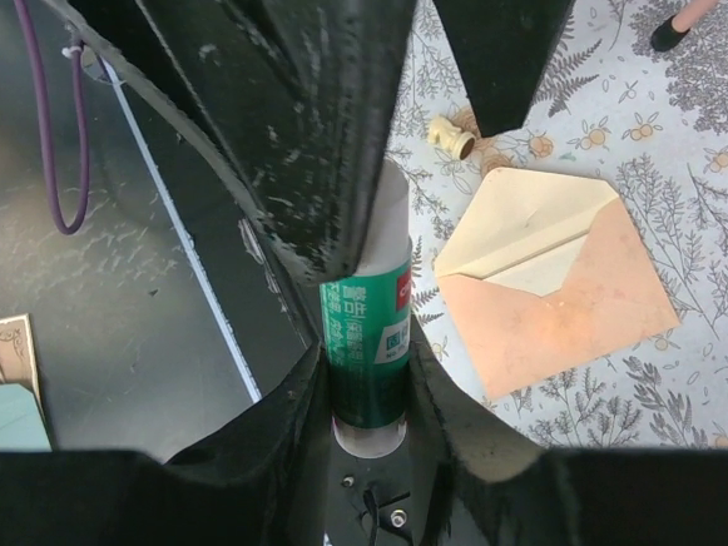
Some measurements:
- Range to pixel (x=297, y=100) (millimetres)? No need to be exact. Say it as you would aloud.
- seventy-four millimetres
- Which sits closer to the camera, pixel (x=243, y=97) or pixel (x=409, y=165), in this frame?
- pixel (x=243, y=97)
- Which is further into the scene, pixel (x=0, y=61) or pixel (x=573, y=323)?
- pixel (x=0, y=61)
- Tell me how far into the scene pixel (x=380, y=19) sits, measured from the camera. Measure in millimetres. No need to be exact. Say it as you would aloud.
- sixty-three millimetres
